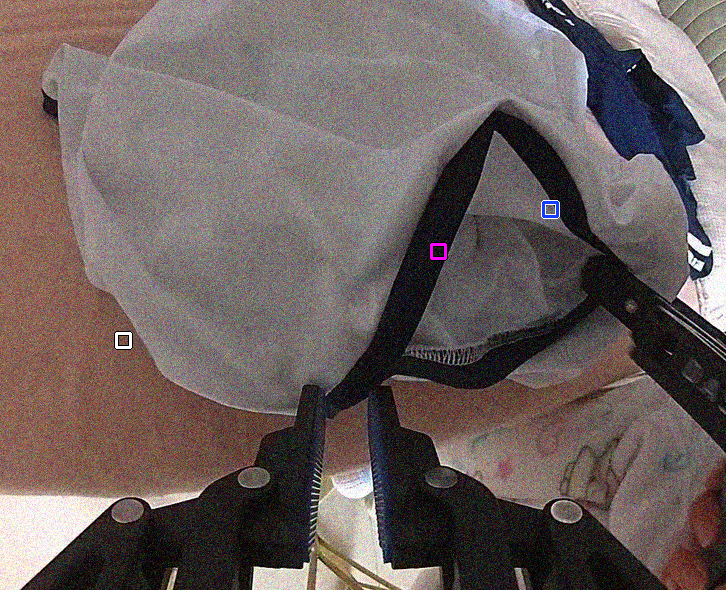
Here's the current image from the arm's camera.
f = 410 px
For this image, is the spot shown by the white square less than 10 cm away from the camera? No.
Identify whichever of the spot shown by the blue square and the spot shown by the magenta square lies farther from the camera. The spot shown by the blue square lies farther out.
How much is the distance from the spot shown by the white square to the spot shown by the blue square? roughly 16.7 cm
